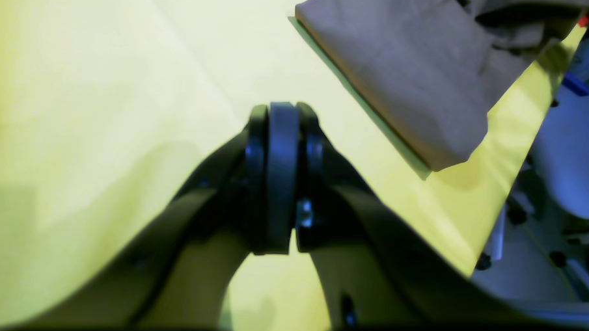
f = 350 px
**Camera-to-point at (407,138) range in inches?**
10.3 in

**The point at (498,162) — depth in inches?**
12.6 in

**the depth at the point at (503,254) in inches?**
60.5 in

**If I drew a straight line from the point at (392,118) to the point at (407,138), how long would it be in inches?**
0.7 in

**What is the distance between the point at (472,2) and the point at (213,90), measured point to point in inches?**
12.3 in

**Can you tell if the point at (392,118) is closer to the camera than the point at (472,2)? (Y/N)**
Y

